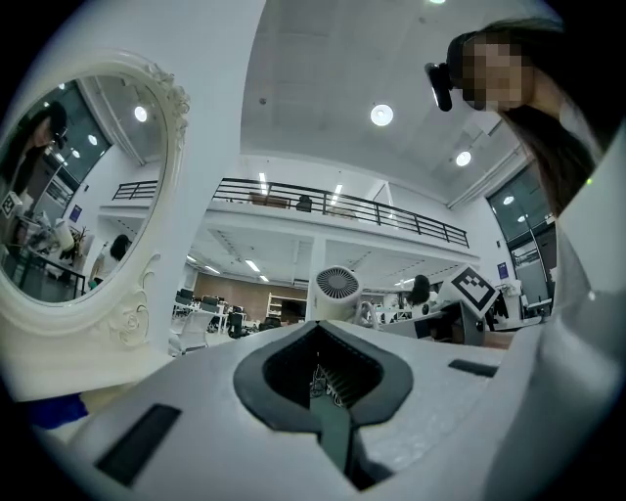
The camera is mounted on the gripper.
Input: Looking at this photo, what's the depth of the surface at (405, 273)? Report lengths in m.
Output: 4.69 m
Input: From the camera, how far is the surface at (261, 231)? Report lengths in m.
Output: 2.73 m
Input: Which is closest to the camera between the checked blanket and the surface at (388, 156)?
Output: not found
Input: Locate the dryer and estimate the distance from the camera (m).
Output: (336, 292), 0.19 m
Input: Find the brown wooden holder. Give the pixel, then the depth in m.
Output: brown wooden holder not visible
